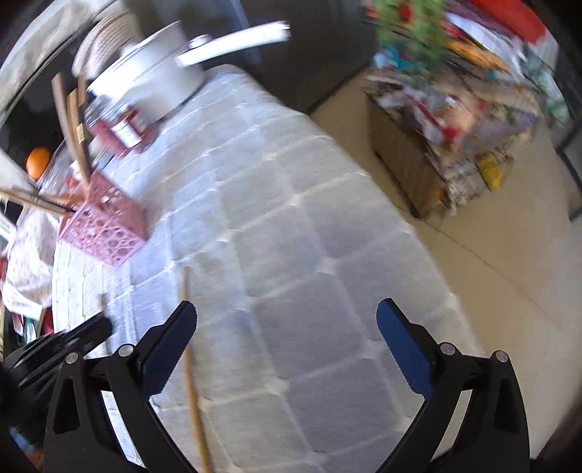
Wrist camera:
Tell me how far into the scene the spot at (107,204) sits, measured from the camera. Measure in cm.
Its depth is about 18.6 cm.

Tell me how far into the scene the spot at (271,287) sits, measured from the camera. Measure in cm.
Its depth is about 17.7 cm.

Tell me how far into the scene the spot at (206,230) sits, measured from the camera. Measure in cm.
Its depth is about 21.9 cm.

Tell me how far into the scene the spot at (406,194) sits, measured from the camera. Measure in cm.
Its depth is about 48.0 cm.

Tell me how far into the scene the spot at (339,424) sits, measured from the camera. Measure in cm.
Its depth is about 11.7 cm.

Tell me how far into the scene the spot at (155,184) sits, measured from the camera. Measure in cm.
Its depth is about 28.0 cm.

